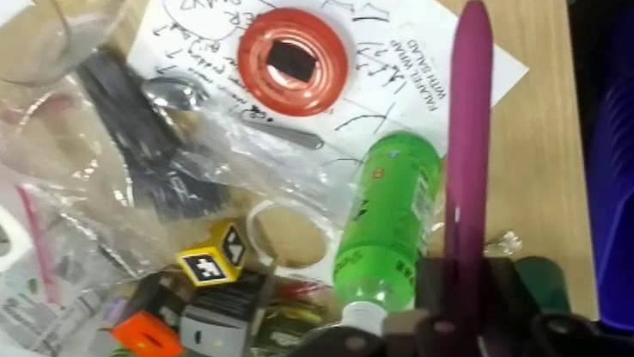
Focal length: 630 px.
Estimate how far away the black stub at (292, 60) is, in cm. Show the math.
Physical span ≈ 4.1 cm
Endpoints: (269, 49), (313, 71)
Apparent span = √((313 − 269)² + (71 − 49)²) = 49 px
Distance from the camera = focal length × physical span / apparent span = 630 × 4.1 / 49 = 52.7 cm
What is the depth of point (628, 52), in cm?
113.1
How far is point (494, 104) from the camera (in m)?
0.54
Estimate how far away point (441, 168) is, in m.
0.59
